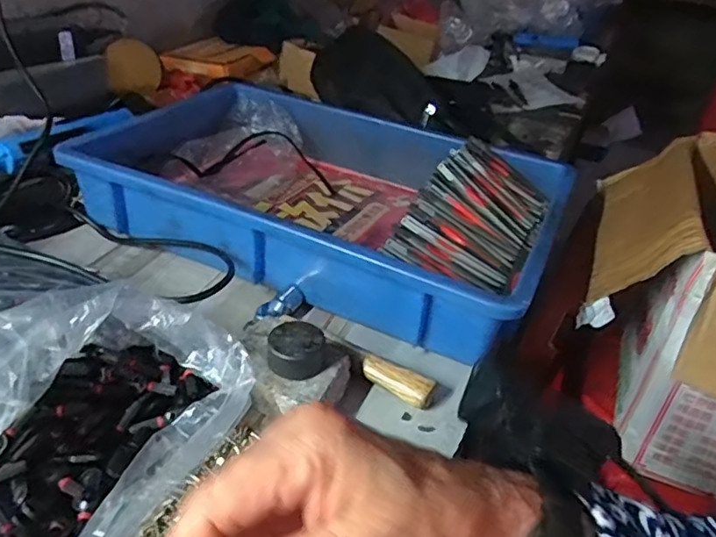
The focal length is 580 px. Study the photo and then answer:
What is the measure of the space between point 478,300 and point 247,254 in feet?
0.660

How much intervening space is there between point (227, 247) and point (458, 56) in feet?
1.905

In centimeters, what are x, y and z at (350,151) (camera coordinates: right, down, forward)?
(-0.9, -14.7, 72.7)

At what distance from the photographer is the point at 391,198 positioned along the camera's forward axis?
0.682 metres

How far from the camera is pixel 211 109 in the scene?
2.288 ft

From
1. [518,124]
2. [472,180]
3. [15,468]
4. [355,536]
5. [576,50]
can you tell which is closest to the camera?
[355,536]

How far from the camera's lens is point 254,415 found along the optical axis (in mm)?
391

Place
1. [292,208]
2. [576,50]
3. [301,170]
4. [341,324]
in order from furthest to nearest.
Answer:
[576,50]
[301,170]
[292,208]
[341,324]

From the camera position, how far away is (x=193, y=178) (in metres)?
0.617

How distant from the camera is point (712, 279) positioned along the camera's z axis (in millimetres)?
433

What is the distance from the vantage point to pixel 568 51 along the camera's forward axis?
1451 mm

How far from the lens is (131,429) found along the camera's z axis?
0.348 m

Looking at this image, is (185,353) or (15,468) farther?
(185,353)

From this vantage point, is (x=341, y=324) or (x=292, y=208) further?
(x=292, y=208)

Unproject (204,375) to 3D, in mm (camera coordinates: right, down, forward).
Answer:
(-99, 70, 374)

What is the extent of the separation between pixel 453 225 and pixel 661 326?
0.197m

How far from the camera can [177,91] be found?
775 millimetres

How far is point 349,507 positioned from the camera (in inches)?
7.39

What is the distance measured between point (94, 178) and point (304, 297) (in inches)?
8.60

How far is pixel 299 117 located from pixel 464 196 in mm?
291

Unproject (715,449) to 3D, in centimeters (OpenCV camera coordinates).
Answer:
(30.8, 15.6, 49.8)

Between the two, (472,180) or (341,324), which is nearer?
(341,324)

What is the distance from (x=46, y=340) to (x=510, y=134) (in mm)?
755
